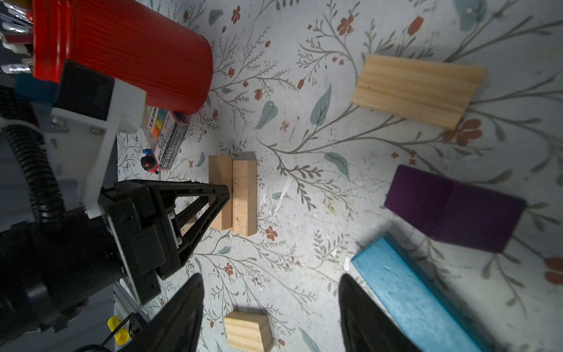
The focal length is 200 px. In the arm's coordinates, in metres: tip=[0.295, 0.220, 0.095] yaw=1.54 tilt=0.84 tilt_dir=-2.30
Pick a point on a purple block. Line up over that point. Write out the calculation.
Purple block: at (466, 215)
Where the gripper would land: (337, 241)
Error right in the picture ≈ 0.074 m
Error up in the picture ≈ 0.030 m
Picture right, in the arm's axes = (cos(yaw), sin(yaw)) = (cos(1.54), sin(1.54)) = (0.031, 1.000)
Picture up, in the arm's axes = (-sin(yaw), cos(yaw)) = (-1.000, 0.031)
Move = error right * picture right + error up * picture up = 0.074 * (0.031, 1.000) + 0.030 * (-1.000, 0.031) = (-0.028, 0.075) m
Goal = tip + move = (0.295, 0.220) + (-0.028, 0.075) = (0.267, 0.295) m
Distance to move = sqrt((-0.028)^2 + 0.075^2) = 0.080 m
Lined up before moving (within 0.02 m)? 0.080 >= 0.02, so no
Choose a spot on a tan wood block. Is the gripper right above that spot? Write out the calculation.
Tan wood block: at (417, 89)
Where the gripper would land: (337, 241)
Error right in the picture ≈ 0.055 m
Error up in the picture ≈ 0.096 m
Picture right, in the arm's axes = (cos(yaw), sin(yaw)) = (cos(1.54), sin(1.54)) = (0.031, 1.000)
Picture up, in the arm's axes = (-sin(yaw), cos(yaw)) = (-1.000, 0.031)
Move = error right * picture right + error up * picture up = 0.055 * (0.031, 1.000) + 0.096 * (-1.000, 0.031) = (-0.094, 0.058) m
Goal = tip + move = (0.295, 0.220) + (-0.094, 0.058) = (0.201, 0.278) m
Distance to move = sqrt((-0.094)^2 + 0.058^2) = 0.110 m
Lined up (within 0.02 m)? 0.110 >= 0.02, so no
